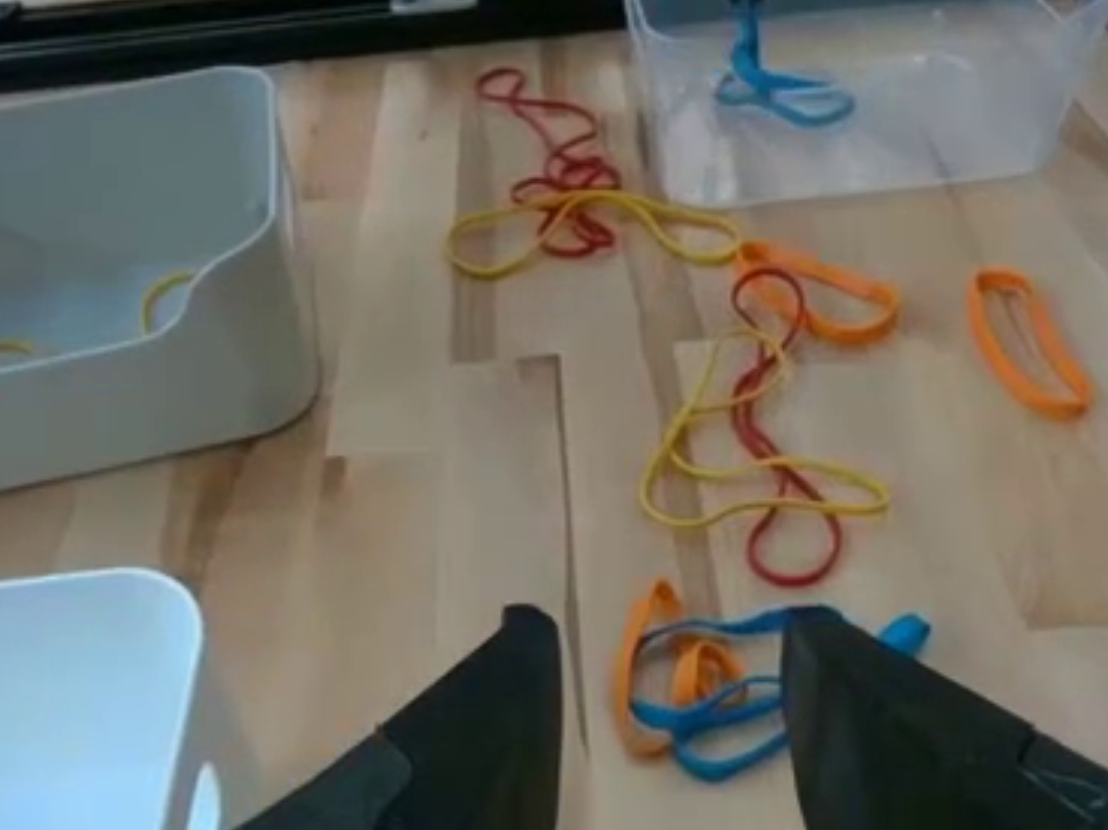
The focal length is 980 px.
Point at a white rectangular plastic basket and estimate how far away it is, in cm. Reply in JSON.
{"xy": [910, 16], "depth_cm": 54.3}
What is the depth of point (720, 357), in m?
0.373
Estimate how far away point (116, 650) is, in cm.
23.3
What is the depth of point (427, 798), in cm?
6.4
